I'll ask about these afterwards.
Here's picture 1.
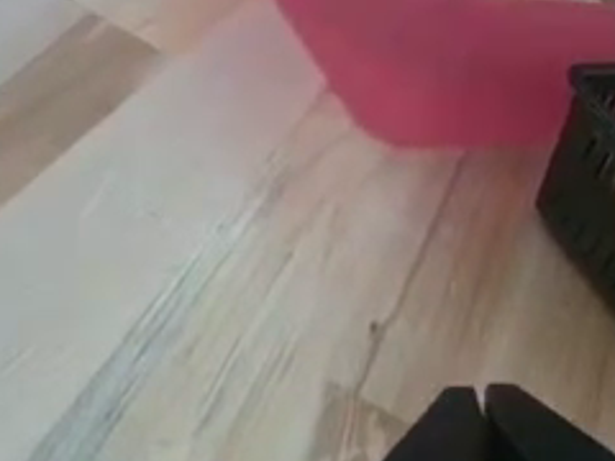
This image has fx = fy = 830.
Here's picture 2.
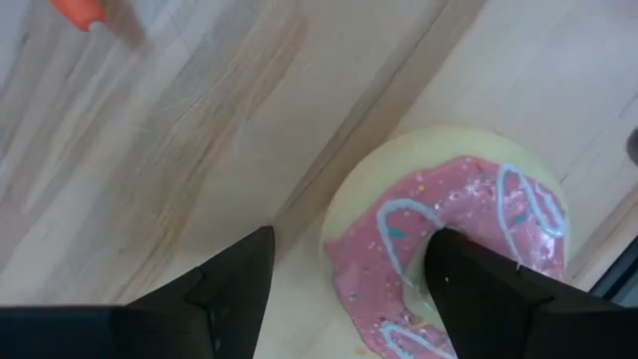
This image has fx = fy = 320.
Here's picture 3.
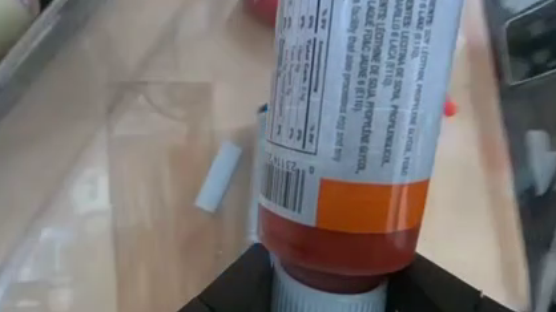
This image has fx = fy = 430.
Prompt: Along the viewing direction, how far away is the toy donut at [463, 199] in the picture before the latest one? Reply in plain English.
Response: The distance between the lens and the toy donut at [463, 199] in the picture before the latest one is 9.4 cm.

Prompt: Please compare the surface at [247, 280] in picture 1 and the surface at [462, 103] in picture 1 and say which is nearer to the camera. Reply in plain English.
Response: Checking the surface at [247, 280] in picture 1 against the surface at [462, 103] in picture 1, the one with less depth is the surface at [247, 280] in picture 1.

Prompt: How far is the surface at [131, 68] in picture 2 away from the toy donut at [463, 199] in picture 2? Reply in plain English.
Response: Measured in 3D, the distance from the surface at [131, 68] in picture 2 to the toy donut at [463, 199] in picture 2 is 10.3 cm.

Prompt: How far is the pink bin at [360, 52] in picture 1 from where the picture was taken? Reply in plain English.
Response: The distance from the camera to the pink bin at [360, 52] in picture 1 is 28.2 cm.

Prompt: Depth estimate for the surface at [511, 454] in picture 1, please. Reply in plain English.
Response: The image puts the surface at [511, 454] in picture 1 at a depth of 8.3 cm.

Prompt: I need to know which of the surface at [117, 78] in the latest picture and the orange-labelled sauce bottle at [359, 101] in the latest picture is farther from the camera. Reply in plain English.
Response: Between the surface at [117, 78] in the latest picture and the orange-labelled sauce bottle at [359, 101] in the latest picture, the greater distance from the camera belongs to the surface at [117, 78] in the latest picture.

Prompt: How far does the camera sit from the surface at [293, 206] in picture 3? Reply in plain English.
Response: The camera sees the surface at [293, 206] in picture 3 at a depth of 8.5 cm.

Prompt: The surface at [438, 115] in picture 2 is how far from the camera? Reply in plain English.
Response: The surface at [438, 115] in picture 2 sits 11.5 cm from the camera.

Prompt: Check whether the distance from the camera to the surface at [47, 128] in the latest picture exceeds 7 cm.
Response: yes

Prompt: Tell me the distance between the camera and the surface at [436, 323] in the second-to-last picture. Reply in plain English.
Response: The surface at [436, 323] in the second-to-last picture appears at a camera distance of 10.3 cm.

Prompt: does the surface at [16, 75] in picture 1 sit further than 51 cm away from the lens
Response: no

